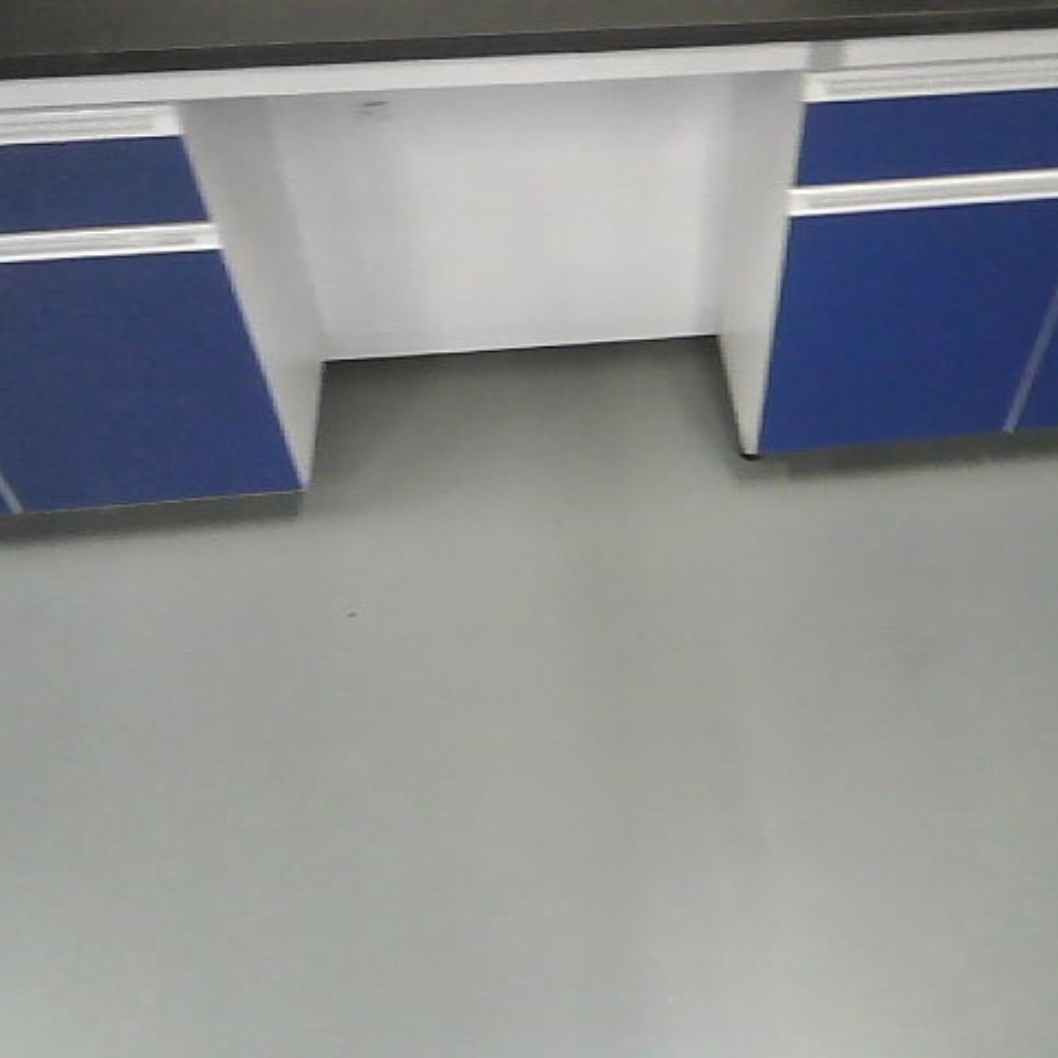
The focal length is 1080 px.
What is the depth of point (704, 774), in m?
1.401
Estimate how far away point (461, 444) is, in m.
1.771
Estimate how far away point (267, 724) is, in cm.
147.4
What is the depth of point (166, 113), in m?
1.139
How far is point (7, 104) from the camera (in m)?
1.106
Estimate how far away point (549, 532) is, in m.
1.654
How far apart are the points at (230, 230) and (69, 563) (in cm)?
68.1
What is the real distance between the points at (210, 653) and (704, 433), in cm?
83.0
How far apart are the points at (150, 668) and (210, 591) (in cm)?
14.5
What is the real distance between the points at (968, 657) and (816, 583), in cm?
23.6
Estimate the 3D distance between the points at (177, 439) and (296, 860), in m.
0.602
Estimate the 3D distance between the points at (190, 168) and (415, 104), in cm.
43.7
